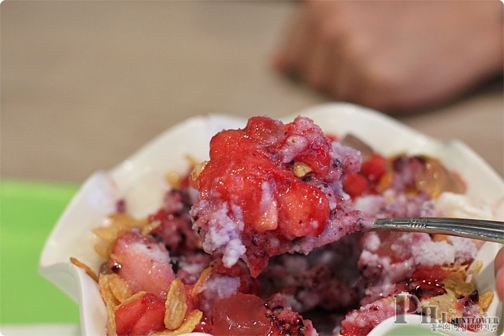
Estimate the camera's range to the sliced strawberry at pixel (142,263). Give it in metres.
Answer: Around 0.250 m.
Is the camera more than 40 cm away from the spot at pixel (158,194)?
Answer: No
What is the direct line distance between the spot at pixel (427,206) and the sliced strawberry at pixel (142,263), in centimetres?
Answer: Roughly 10.7 cm.
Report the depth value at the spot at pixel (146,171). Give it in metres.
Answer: 0.317 m or so.
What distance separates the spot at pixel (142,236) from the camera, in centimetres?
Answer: Roughly 26.3 cm.
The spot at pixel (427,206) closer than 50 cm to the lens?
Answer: Yes
